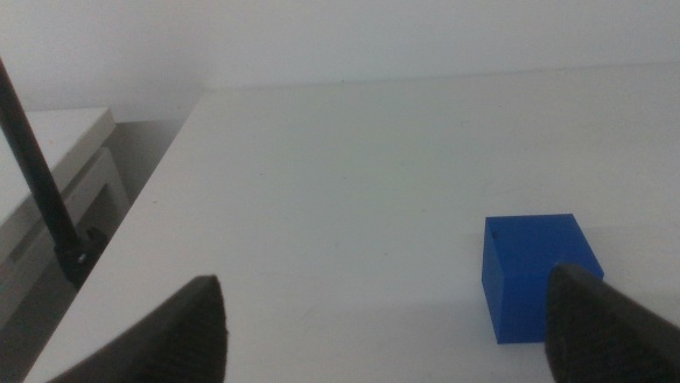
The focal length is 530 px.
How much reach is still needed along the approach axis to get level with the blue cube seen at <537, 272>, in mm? 135 mm
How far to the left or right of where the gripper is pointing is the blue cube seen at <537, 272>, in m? right by 0.080 m
